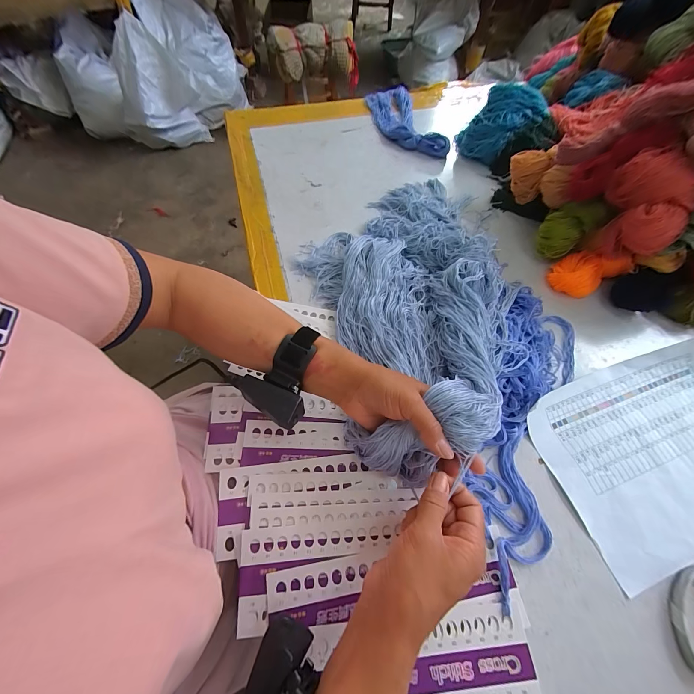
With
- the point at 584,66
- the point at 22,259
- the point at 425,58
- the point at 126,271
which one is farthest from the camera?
the point at 425,58

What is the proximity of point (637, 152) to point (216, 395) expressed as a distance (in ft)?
2.061

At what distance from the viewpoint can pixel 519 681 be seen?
0.261 meters

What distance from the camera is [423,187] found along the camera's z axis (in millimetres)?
575

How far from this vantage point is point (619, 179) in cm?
40.0

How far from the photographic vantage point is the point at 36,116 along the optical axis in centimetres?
172.3

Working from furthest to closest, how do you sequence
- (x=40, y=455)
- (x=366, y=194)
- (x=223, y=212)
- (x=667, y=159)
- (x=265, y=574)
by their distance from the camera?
1. (x=223, y=212)
2. (x=366, y=194)
3. (x=667, y=159)
4. (x=265, y=574)
5. (x=40, y=455)

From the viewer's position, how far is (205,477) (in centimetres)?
32.6

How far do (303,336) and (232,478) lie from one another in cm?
17.7

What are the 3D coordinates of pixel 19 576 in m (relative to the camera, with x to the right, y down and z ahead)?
(-0.139, 0.098, 0.125)

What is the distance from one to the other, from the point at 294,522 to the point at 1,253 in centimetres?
30.9

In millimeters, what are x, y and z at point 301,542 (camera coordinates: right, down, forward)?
(-47, 199, 298)

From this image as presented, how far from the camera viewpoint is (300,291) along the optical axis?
0.456 meters

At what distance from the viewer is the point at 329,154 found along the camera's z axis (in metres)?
0.614

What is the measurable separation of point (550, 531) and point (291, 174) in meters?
0.694

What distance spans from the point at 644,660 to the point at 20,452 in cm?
51.1

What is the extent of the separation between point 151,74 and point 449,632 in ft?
7.095

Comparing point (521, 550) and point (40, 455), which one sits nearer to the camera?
point (40, 455)

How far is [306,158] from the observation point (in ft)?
2.007

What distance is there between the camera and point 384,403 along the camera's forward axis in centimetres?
27.9

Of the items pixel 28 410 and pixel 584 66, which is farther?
pixel 584 66

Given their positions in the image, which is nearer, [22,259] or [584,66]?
[22,259]

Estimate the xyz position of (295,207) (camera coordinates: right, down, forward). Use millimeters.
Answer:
(-97, -261, 551)
